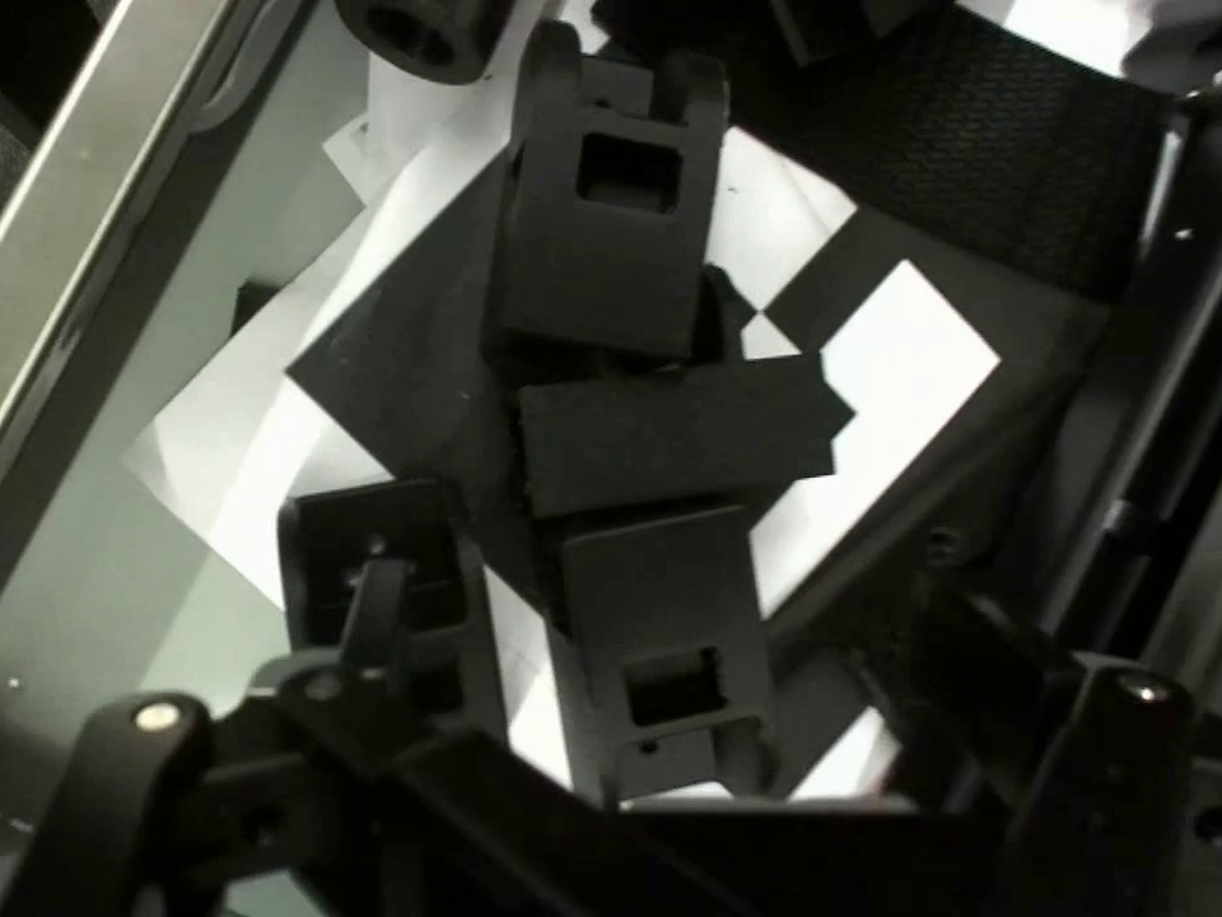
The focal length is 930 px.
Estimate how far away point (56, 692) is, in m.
0.240
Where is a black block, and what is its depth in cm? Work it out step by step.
Location: (722, 428)
Endpoints: (679, 373), (694, 495)
Apparent span = √((694 - 679)² + (495 - 373)²) = 123 px
Physical span ≈ 3.0 cm
Distance = focal length · physical span / apparent span = 930 · 3.0 / 123 = 22.7 cm
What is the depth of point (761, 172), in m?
0.263
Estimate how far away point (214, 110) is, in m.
0.206
